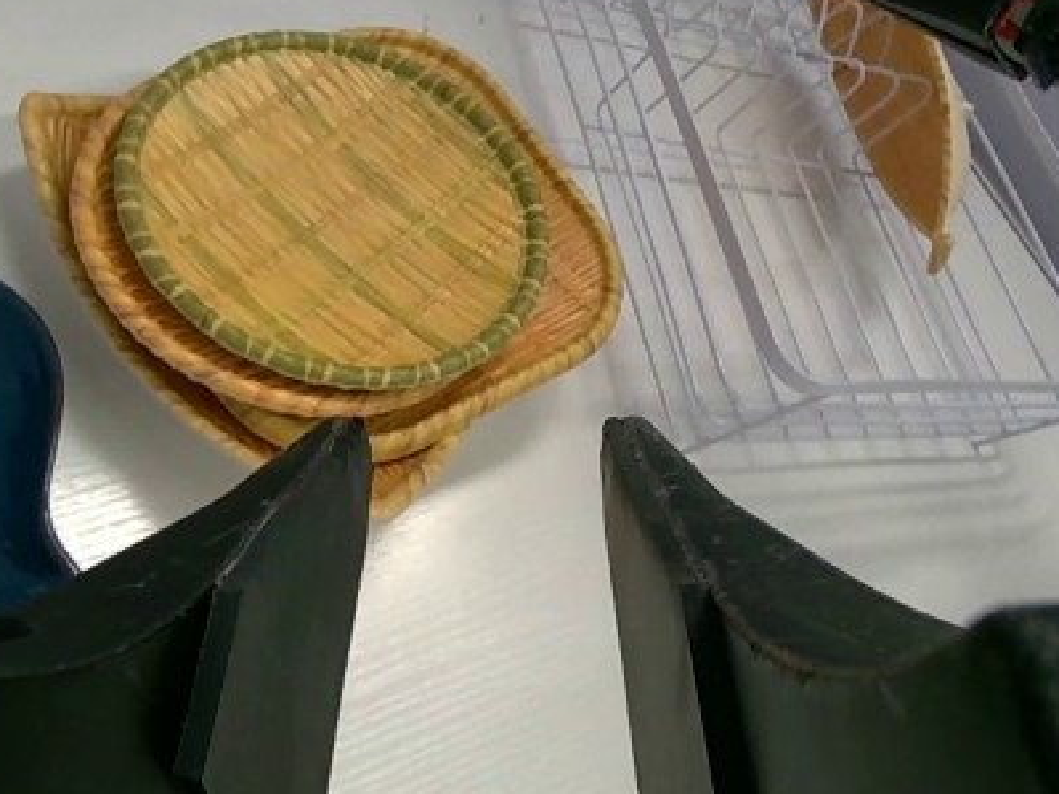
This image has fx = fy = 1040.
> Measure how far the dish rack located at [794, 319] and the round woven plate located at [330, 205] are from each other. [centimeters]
The 3D distance between the dish rack located at [794, 319] and the round woven plate located at [330, 205] comes to 31.5 centimeters.
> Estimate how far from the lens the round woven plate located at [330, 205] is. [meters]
The round woven plate located at [330, 205] appears at a camera distance of 0.433 meters.
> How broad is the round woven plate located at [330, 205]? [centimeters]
The span of the round woven plate located at [330, 205] from edge to edge is 17.5 centimeters.
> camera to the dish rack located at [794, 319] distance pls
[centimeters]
The dish rack located at [794, 319] is at a depth of 62.6 centimeters.
